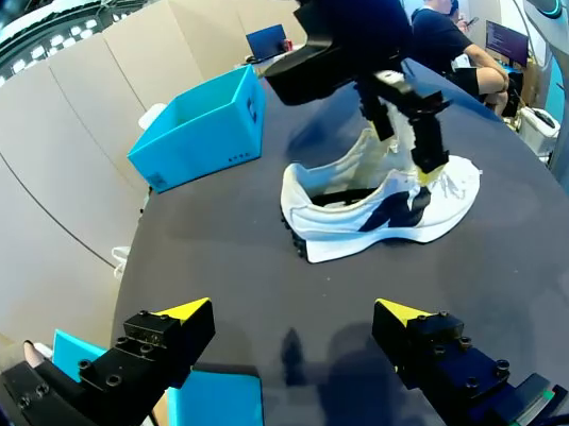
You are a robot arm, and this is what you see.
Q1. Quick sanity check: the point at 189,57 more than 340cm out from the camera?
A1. No

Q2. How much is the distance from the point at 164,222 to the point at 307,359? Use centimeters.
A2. roughly 40.2cm

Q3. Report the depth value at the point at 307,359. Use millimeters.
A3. About 214mm from the camera.

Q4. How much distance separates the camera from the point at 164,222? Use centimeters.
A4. 44.9cm or so.

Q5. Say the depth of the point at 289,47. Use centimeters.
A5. I'd estimate 142.6cm.

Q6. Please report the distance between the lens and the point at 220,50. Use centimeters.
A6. Estimated at 197.2cm.

